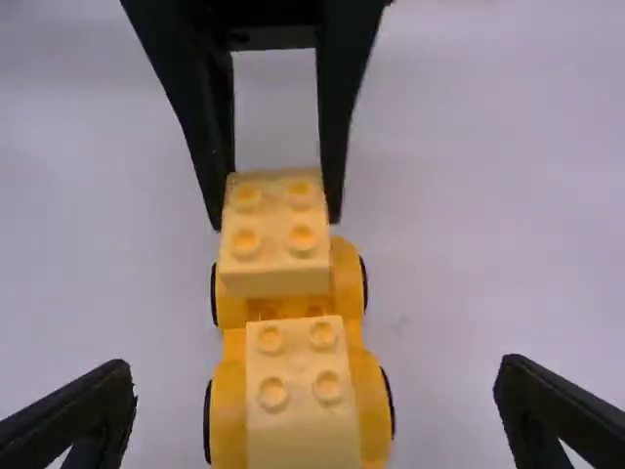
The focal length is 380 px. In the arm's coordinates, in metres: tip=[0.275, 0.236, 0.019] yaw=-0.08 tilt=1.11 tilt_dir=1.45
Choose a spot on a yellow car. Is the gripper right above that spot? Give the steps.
Yellow car: pixel (228, 409)
Spot straight below the gripper: (311, 403)
Offset right in the picture ~ -0.025 m
Offset up in the picture ~ -0.001 m
Picture right, in the arm's axes = (cos(yaw), sin(yaw)) = (cos(-0.08), sin(-0.08)) = (0.997, -0.080)
Picture up, in the arm's axes = (-sin(yaw), cos(yaw)) = (0.080, 0.997)
Move = offset right * picture right + offset up * picture up = -0.025 * (0.997, -0.080) + (-0.001) * (0.080, 0.997) = (-0.025, 0.001) m
New position = tip + move = (0.275, 0.236) + (-0.025, 0.001) = (0.250, 0.237) m
Length of the move = sqrt((-0.025)**2 + 0.001**2) = 0.025 m
Lined up (within 0.02 m)? 0.025 >= 0.02, so no
